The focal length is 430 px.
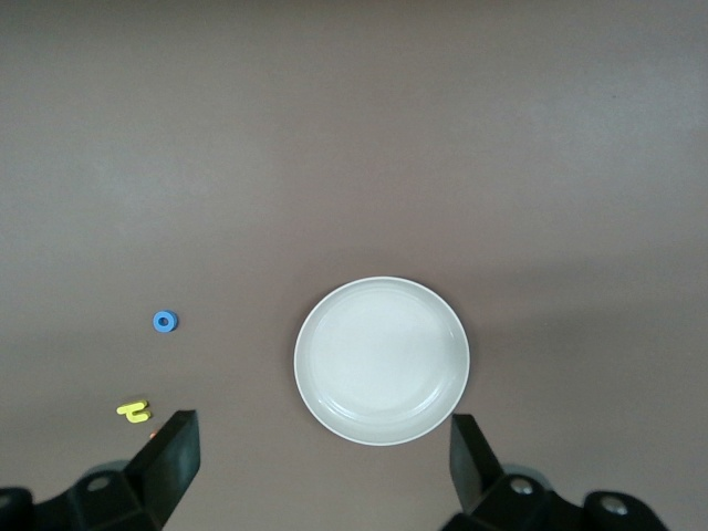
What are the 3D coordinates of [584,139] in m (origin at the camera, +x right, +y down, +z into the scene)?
(0.255, -0.143, 0.476)

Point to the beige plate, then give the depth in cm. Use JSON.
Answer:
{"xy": [382, 358], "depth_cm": 50.4}

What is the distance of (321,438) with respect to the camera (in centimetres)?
51.8

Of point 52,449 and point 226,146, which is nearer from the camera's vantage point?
point 226,146

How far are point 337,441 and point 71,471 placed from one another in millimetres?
330

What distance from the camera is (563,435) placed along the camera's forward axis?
51.8cm

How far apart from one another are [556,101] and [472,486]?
46.8 cm

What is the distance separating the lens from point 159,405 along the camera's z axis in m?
0.511

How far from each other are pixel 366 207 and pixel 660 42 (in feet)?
1.206

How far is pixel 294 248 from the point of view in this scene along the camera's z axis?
1.603 ft

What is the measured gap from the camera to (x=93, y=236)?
485 mm

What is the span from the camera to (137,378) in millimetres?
506

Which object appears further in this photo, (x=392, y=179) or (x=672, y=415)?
(x=672, y=415)

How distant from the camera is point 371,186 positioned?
480mm

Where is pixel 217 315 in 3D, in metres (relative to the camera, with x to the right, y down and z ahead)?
(-0.162, 0.057, 0.498)

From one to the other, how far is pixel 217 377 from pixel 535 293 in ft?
1.272

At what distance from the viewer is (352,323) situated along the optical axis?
49.7cm
